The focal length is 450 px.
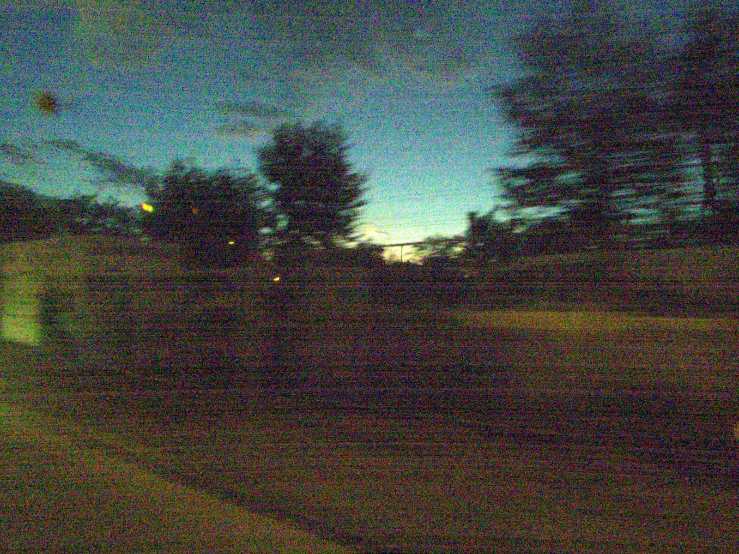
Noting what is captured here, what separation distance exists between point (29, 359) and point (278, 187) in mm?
14519

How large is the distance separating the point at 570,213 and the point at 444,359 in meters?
11.4

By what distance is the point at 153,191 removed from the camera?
30423 millimetres

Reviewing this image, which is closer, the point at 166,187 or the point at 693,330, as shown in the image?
the point at 693,330

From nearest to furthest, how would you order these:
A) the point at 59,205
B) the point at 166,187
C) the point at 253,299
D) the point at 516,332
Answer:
the point at 516,332
the point at 253,299
the point at 166,187
the point at 59,205

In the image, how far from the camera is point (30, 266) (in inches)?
492

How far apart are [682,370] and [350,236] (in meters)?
19.1

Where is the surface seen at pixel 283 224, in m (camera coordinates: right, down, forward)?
(-4.45, -2.66, 24.04)

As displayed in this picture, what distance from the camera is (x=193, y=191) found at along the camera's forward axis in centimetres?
2282

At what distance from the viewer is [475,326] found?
499 centimetres

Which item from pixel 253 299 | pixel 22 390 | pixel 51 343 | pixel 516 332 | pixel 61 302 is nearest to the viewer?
pixel 516 332

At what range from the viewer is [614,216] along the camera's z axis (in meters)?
14.7

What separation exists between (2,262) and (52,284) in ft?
10.6

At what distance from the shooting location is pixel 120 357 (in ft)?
27.4

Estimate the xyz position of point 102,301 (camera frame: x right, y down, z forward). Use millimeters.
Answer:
(-6414, 567, 11226)

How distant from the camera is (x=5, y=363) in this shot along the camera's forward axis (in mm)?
9541

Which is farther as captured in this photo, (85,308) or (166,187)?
(166,187)

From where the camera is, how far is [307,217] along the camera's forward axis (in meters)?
20.3

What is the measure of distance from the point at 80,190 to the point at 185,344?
3238 cm

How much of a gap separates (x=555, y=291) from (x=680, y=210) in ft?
30.5

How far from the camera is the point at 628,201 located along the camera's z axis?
14934 mm

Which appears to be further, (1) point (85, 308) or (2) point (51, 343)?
(2) point (51, 343)

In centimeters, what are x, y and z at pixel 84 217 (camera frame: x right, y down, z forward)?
(-2060, -414, 3395)
